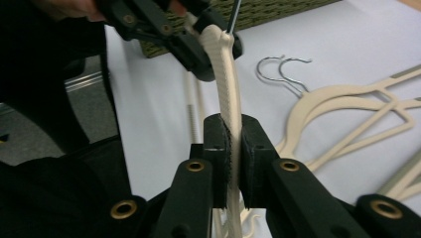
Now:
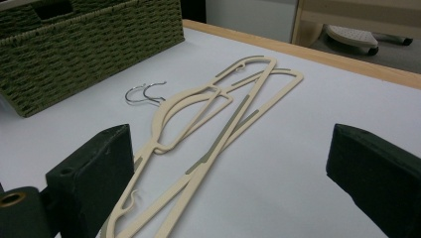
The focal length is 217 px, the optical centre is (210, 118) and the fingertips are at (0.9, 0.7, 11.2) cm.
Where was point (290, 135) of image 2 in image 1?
out of view
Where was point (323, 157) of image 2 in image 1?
out of view
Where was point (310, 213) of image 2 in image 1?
out of view
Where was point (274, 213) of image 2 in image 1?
out of view
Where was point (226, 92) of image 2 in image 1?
[404, 108]
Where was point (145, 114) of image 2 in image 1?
[278, 101]
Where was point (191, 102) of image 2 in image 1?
[345, 106]
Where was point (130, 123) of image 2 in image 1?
[259, 110]
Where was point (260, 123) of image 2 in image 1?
out of view
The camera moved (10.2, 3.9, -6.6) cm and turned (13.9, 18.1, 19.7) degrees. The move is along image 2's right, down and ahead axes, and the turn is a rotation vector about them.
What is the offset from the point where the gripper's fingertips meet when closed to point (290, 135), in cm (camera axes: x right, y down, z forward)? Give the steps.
Match in image 1: out of view, so can't triangulate
Depth by eye ≈ 28.8 cm
Right of the camera = (x − centre x) × depth / focal length = (290 − 210) × 28.8 / 217 = 10.6 cm
Down from the camera = (y − centre y) × depth / focal length = (135 − 118) × 28.8 / 217 = 2.3 cm
From the fingertips = (right, down, depth) − fingertips = (10.6, 2.3, 28.8) − (0.9, 0.7, 11.2) = (9.7, 1.6, 17.6) cm
Between the fingers? no
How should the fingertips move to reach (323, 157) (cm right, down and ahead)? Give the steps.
Match in image 1: out of view, so can't triangulate
Depth by eye ≈ 25.9 cm
Right of the camera = (x − centre x) × depth / focal length = (323 − 210) × 25.9 / 217 = 13.5 cm
Down from the camera = (y − centre y) × depth / focal length = (157 − 118) × 25.9 / 217 = 4.7 cm
From the fingertips = (right, down, depth) − fingertips = (13.5, 4.7, 25.9) − (0.9, 0.7, 11.2) = (12.6, 4.0, 14.7) cm
Between the fingers? no
